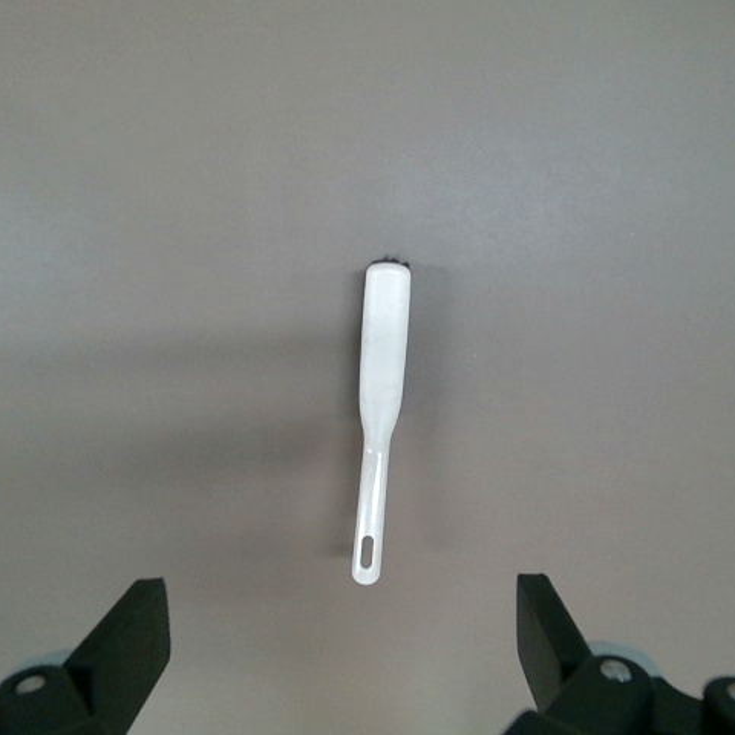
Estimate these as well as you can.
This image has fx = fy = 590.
Input: How far is the brush displaced sideways from the gripper fingers? Measure in cm. Digits only. Positive means right.
Output: +1.4
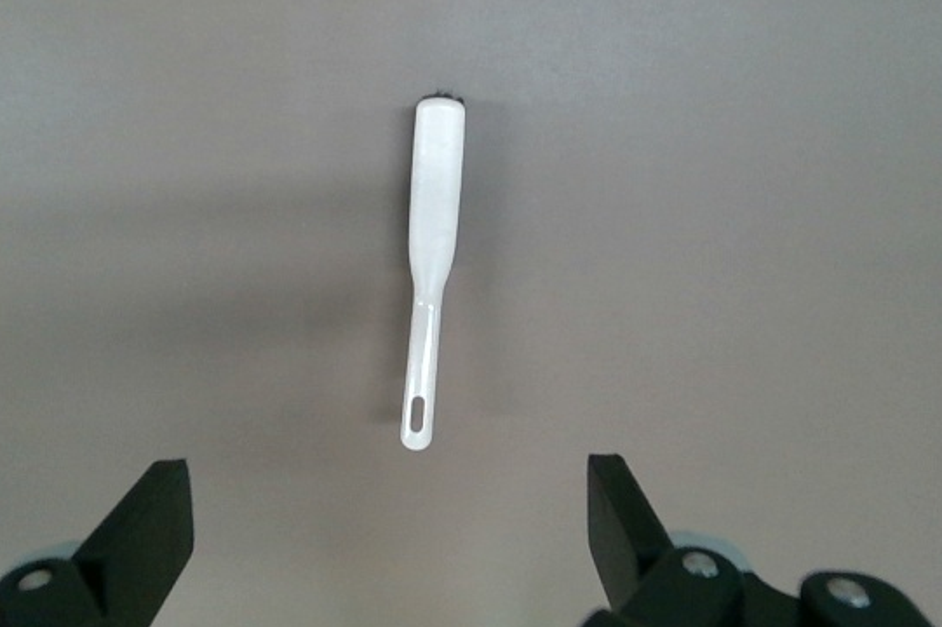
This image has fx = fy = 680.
Input: How far is the brush displaced sideways from the gripper fingers? Measure in cm. Digits only. Positive means right.
Output: +1.4
